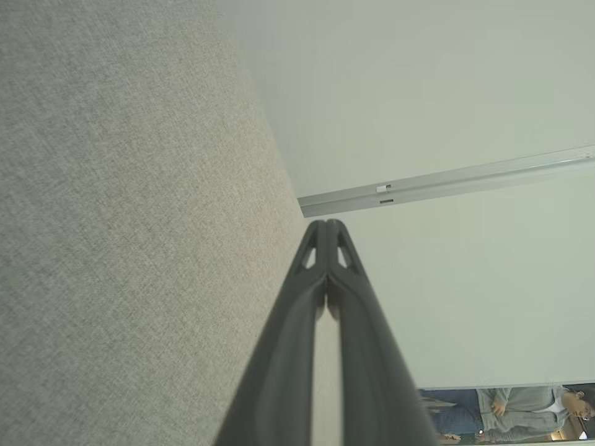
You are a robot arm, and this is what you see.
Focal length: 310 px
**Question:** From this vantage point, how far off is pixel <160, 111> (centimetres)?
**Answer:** 20.9 centimetres

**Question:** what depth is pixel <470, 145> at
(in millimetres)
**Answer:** 645 millimetres

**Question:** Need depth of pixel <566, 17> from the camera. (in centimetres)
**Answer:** 46.9 centimetres

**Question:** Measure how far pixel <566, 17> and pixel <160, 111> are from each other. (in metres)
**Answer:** 0.688 metres

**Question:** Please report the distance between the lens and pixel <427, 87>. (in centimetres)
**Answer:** 59.4 centimetres

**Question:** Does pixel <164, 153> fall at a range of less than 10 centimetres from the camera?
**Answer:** no

